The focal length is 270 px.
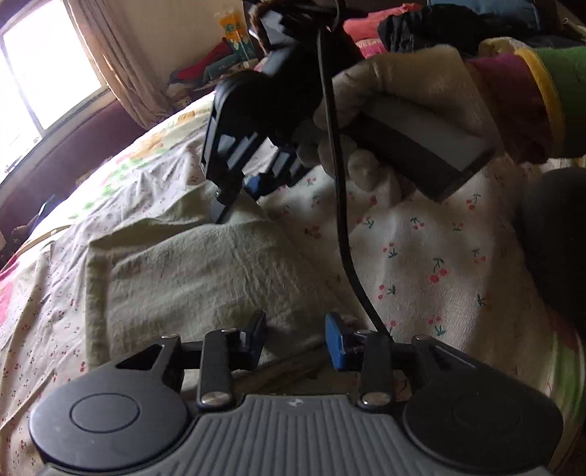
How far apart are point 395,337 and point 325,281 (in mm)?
68

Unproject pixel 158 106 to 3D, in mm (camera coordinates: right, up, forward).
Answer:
(-1055, 1138, 1685)

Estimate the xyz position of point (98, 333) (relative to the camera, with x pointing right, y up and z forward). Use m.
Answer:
(-0.151, -0.061, 0.164)

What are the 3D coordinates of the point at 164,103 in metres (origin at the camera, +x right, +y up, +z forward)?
(-1.028, 1.197, 1.737)

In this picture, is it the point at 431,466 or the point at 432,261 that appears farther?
the point at 432,261

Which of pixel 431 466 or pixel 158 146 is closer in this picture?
pixel 431 466

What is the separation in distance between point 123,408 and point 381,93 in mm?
168

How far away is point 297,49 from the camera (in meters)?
0.129

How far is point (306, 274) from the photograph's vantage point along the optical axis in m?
0.170

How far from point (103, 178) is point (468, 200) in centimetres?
94.8

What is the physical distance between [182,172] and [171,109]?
1.906 meters

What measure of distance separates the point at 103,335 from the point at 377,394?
195 millimetres

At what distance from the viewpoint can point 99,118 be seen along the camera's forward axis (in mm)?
1458

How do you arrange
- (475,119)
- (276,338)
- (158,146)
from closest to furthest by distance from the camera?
1. (475,119)
2. (276,338)
3. (158,146)

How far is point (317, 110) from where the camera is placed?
0.470ft

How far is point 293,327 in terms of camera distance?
0.494 feet

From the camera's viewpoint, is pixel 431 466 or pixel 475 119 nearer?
pixel 431 466

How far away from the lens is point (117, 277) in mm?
197

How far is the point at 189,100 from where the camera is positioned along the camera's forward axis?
1705mm

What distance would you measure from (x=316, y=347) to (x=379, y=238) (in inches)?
3.82

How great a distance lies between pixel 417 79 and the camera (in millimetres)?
103

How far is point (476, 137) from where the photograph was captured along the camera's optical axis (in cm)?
9.6

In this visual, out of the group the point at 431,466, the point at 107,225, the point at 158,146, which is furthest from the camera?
the point at 158,146
